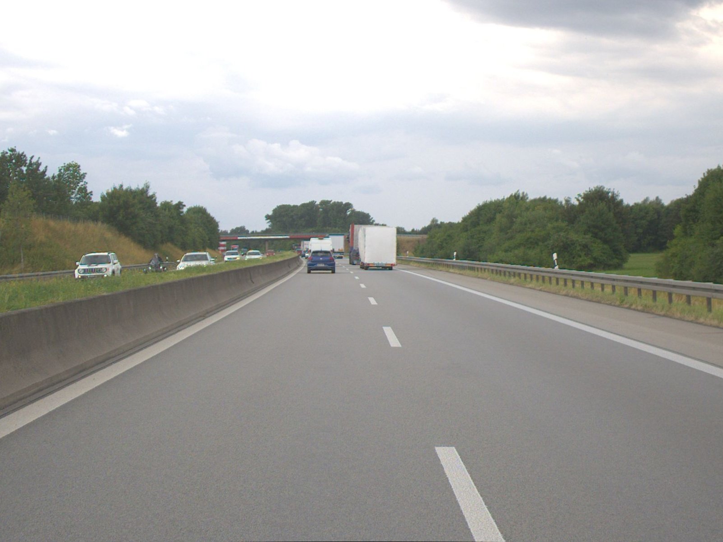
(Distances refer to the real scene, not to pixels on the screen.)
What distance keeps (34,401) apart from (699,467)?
6.89 metres

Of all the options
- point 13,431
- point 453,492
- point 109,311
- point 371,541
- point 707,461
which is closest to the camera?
point 371,541

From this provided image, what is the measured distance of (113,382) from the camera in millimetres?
17143

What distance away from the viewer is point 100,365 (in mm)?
19215

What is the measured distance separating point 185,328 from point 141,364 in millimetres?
8688

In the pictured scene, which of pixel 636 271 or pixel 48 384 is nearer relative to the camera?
pixel 48 384

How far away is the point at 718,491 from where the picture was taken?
31.6ft

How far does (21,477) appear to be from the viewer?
10077mm

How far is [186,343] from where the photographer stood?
23878 mm

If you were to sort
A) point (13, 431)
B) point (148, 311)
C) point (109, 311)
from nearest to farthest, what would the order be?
point (13, 431), point (109, 311), point (148, 311)

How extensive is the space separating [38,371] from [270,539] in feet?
28.0

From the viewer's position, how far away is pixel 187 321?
28597 mm

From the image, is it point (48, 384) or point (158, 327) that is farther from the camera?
point (158, 327)

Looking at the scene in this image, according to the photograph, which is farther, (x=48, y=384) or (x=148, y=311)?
(x=148, y=311)

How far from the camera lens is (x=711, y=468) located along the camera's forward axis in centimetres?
1053

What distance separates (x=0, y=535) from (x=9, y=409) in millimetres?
6179

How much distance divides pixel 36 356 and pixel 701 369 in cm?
793

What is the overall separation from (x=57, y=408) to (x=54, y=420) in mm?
1005

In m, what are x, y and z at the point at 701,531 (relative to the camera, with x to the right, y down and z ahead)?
(1.80, 1.37, 8.21)

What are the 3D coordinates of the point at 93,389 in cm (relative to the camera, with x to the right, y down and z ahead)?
(-281, 123, 1625)

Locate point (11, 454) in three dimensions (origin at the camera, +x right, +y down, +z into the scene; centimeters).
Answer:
(-253, 132, 1123)

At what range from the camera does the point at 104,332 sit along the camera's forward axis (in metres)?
20.6

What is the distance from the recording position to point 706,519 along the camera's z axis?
8.58 m
